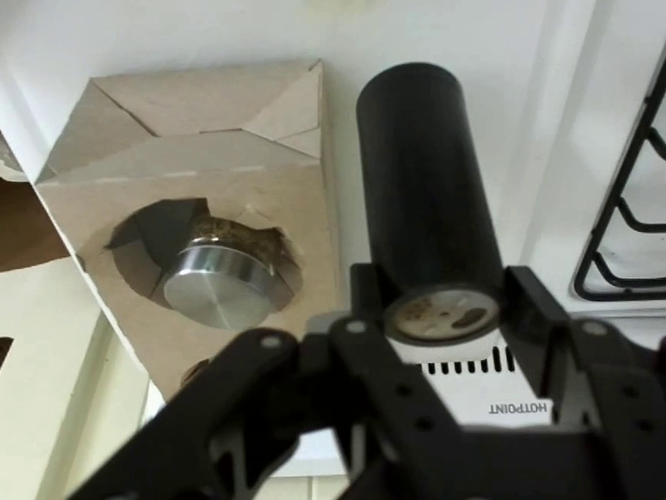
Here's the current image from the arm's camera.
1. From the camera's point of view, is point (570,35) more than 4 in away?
Yes
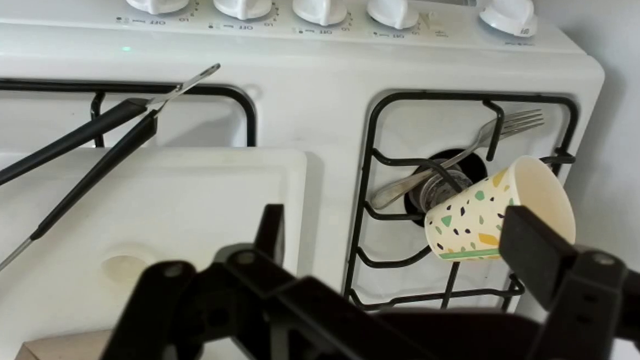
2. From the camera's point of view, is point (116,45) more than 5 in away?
Yes
